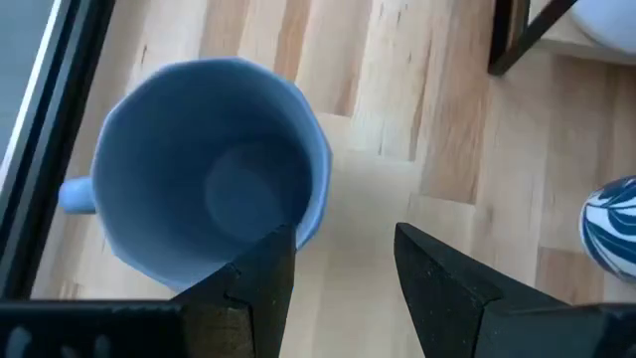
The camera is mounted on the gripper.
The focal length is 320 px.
Would you say the point at column 257, row 28 or the point at column 450, row 332 is farther from the camera? Format: JSON -> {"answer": "point at column 257, row 28"}
How far away from the viewer does the blue-grey mug @ column 209, row 179 sit? In centimetres, please. A rough figure will do. Format: JSON -> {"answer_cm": 20}
How far from the camera would you say the point at column 460, row 310 is? In centimetres, please. A rough figure will do. Format: JSON -> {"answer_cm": 7}
Okay, how far behind the point at column 509, row 283 does the point at column 524, row 274 sit? In centimetres, please. A rough figure will do. Format: JSON -> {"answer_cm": 14}
